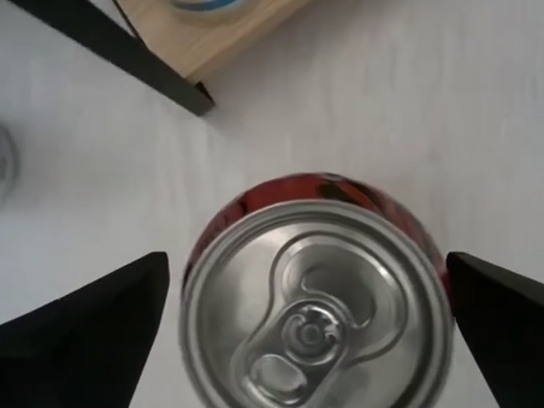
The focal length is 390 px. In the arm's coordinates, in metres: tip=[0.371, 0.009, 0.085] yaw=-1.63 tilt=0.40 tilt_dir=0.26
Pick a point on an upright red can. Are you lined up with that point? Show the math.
Upright red can: at (318, 303)
Spot straight below the gripper: (303, 267)
Gap right in the picture ≈ 0.004 m
Gap up in the picture ≈ -0.004 m
Picture right, in the arm's axes = (cos(yaw), sin(yaw)) = (cos(-1.63), sin(-1.63)) = (-0.059, -0.998)
Picture up, in the arm's axes = (-sin(yaw), cos(yaw)) = (0.998, -0.059)
Move = gap right × picture right + gap up × picture up = 0.004 × (-0.059, -0.998) + (-0.004) × (0.998, -0.059) = (-0.004, -0.004) m
New position = tip + move = (0.371, 0.009) + (-0.004, -0.004) = (0.367, 0.005) m
Length of the move = √((-0.004)² + (-0.004)²) = 0.006 m
Lined up (within 0.02 m)? 0.006 < 0.02, so yes
